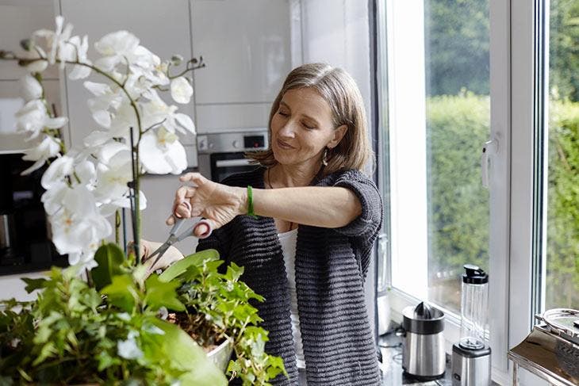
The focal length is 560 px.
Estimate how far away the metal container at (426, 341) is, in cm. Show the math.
Opposite edges: (424, 301), (423, 380)
Real size ~ 21.2 cm
Apparent size = sqrt((424 - 423)**2 + (380 - 301)**2) = 79 px
Depth = focal length * real size / apparent size = 560 * 21.2 / 79 = 150.3 cm
